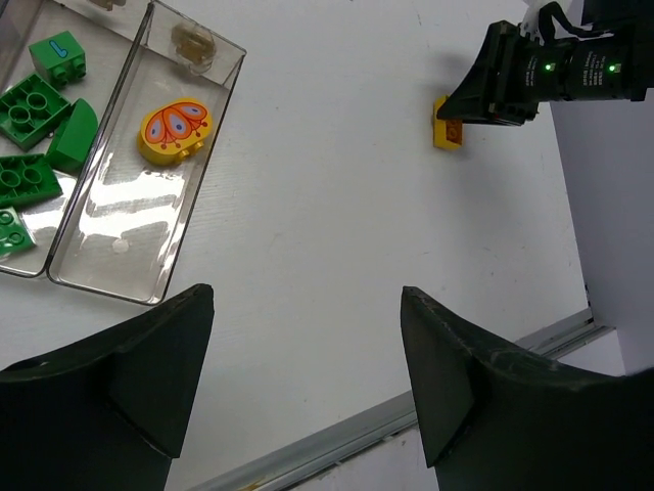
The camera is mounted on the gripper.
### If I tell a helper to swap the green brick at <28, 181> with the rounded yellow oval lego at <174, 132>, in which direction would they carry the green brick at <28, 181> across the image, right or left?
right

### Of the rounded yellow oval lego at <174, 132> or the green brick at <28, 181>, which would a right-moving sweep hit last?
the rounded yellow oval lego

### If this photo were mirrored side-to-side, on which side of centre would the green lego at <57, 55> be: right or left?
right

